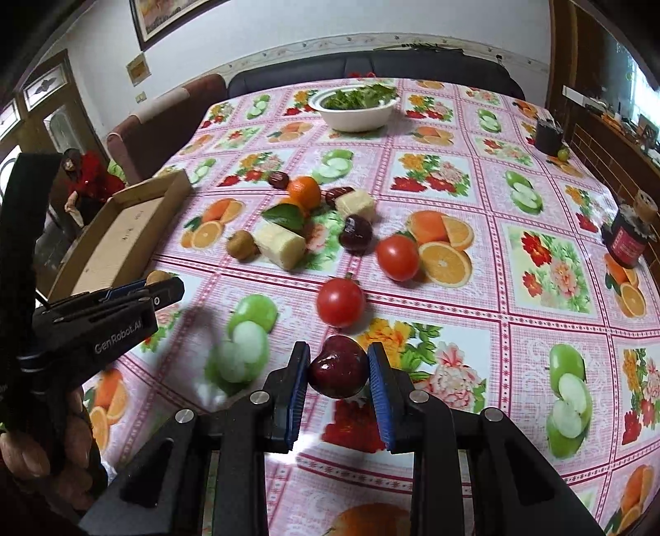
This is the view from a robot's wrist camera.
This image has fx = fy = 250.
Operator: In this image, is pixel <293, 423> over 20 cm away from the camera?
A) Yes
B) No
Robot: B
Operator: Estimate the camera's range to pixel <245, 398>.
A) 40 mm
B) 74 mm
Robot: B
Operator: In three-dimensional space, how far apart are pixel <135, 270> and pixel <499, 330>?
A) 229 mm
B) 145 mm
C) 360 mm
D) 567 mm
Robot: C
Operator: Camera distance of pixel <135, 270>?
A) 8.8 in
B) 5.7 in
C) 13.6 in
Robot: A
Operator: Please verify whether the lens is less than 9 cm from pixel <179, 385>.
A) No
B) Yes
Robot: A
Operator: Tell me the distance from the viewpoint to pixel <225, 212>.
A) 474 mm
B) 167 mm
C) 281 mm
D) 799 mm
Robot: C
